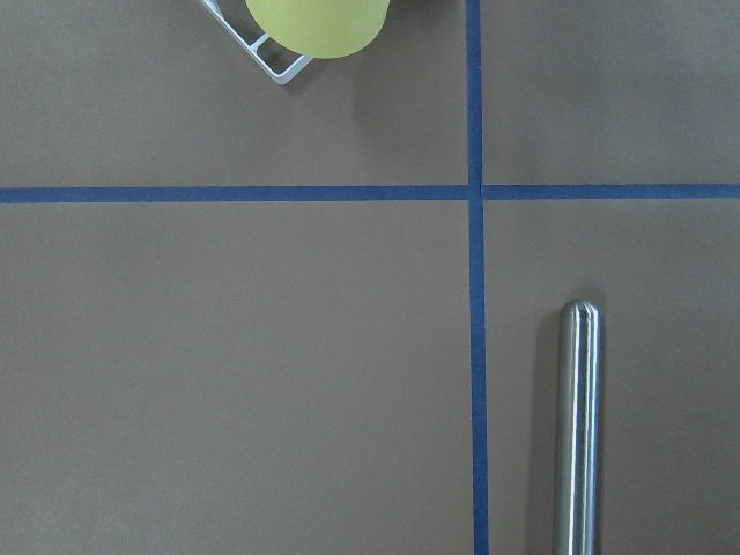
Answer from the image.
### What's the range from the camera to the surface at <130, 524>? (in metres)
0.346 m.

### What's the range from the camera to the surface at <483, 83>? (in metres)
0.359 m.

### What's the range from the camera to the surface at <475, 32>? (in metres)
0.360 m.

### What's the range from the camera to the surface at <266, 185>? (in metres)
0.353 m.

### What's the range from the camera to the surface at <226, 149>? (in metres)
0.353 m.

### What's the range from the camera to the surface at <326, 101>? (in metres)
0.356 m.

